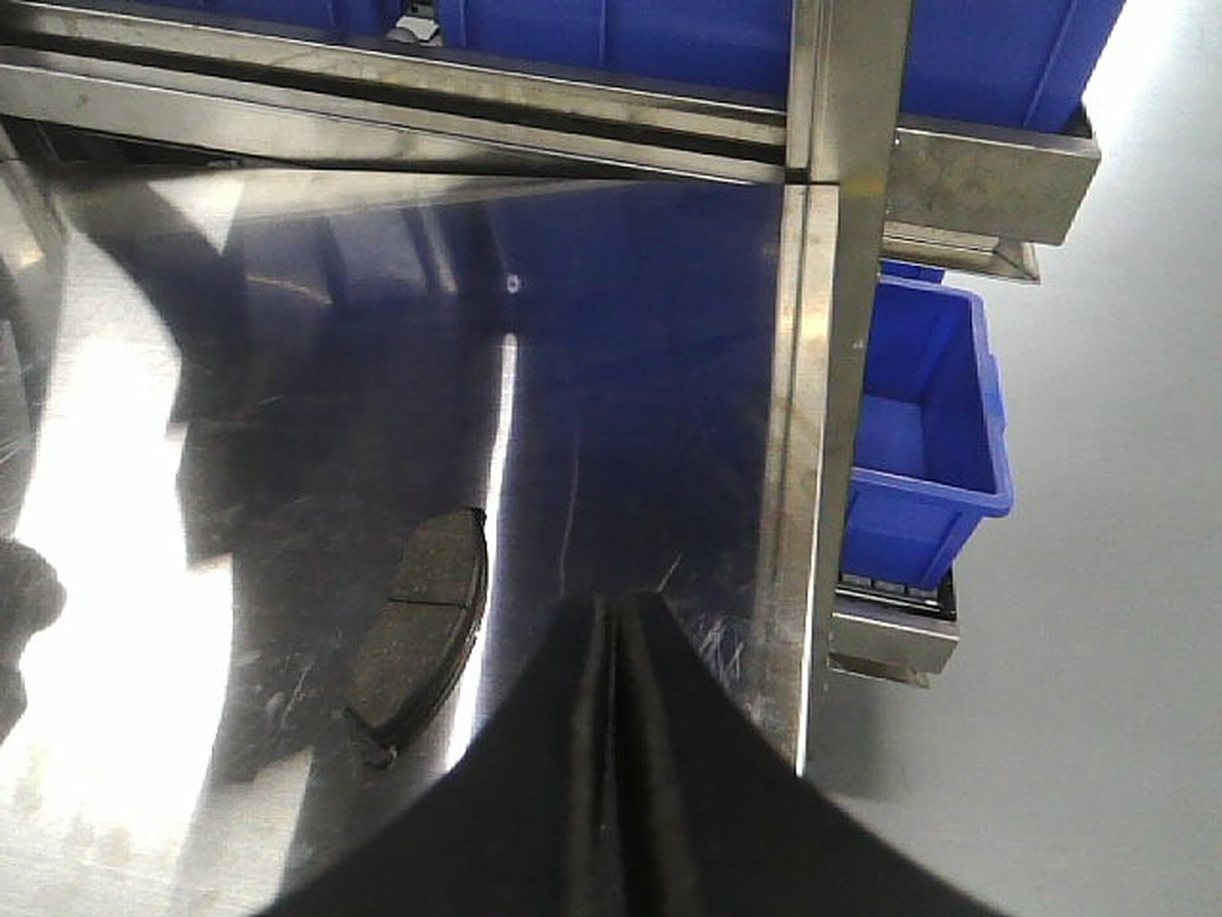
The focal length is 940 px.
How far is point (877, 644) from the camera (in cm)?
103.7
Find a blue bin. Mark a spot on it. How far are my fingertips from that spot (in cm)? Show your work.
Where the fingertips would meet: pixel (608, 662), depth ≈ 12.0 cm
Blue bin: pixel (923, 362), depth ≈ 122.7 cm
Forward = object depth − fingertip depth = 122.7 − 12.0 = 110.7 cm
Right of the fingertips ≈ 40.9 cm
Down from the fingertips ≈ -11.5 cm
Distance = √(forward² + right² + down²) = √(110.7² + 40.9² + (-11.5)²) = 118.6 cm
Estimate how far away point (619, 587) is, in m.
0.38
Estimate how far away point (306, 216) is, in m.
0.61
